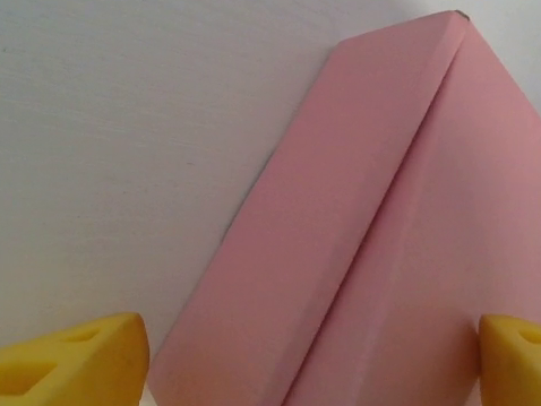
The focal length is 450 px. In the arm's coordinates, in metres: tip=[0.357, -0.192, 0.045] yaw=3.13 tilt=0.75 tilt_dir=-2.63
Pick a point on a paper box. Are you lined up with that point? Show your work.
Paper box: at (402, 241)
Spot straight below the gripper: (316, 337)
Error right in the image ≈ 0.010 m
Error up in the image ≈ 0.022 m
Image right, in the arm's axes = (cos(yaw), sin(yaw)) = (cos(3.13), sin(3.13)) = (-1.000, 0.012)
Image up, in the arm's axes = (-sin(yaw), cos(yaw)) = (-0.012, -1.000)
Move = error right × image right + error up × image up = 0.010 × (-1.000, 0.012) + 0.022 × (-0.012, -1.000) = (-0.010, -0.022) m
Goal = tip + move = (0.357, -0.192) + (-0.010, -0.022) = (0.347, -0.214) m
Distance to move = √((-0.010)² + (-0.022)²) = 0.024 m
Lined up (within 0.02 m)? 0.024 ≥ 0.02, so no
